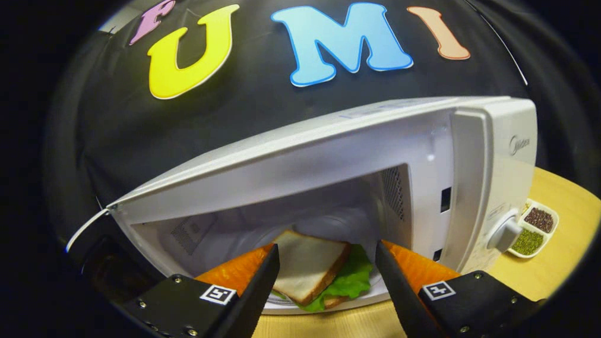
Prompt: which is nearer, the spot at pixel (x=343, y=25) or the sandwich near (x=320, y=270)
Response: Closer: the sandwich near (x=320, y=270)

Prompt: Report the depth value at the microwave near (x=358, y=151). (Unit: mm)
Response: Looks like 95 mm.

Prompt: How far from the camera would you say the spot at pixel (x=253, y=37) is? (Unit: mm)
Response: Depth: 365 mm.

